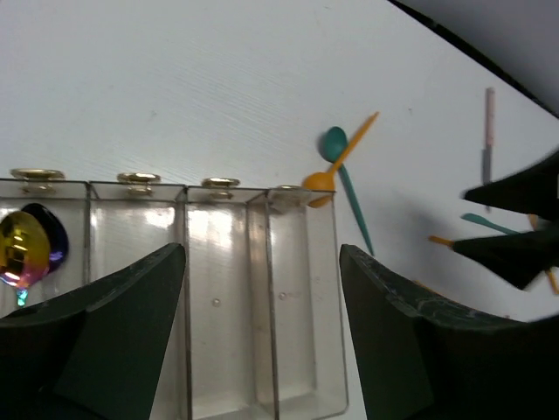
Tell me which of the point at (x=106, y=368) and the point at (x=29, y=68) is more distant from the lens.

The point at (x=29, y=68).

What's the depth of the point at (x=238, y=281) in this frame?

15.0 inches.

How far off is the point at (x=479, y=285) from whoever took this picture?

20.9 inches.

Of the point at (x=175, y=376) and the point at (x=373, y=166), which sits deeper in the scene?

The point at (x=373, y=166).

